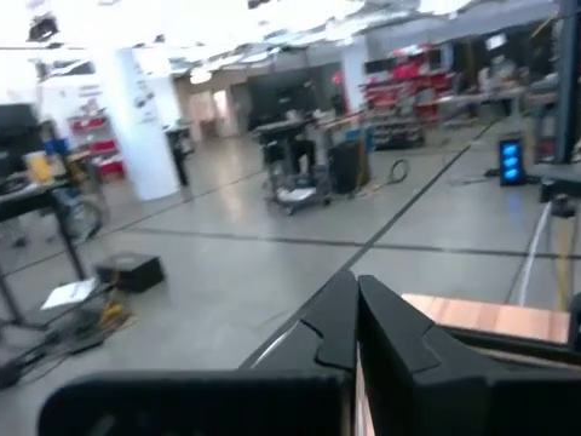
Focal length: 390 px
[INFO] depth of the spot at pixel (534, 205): 3.1 meters
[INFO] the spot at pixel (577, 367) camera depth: 0.5 meters
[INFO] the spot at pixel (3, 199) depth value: 2.5 meters
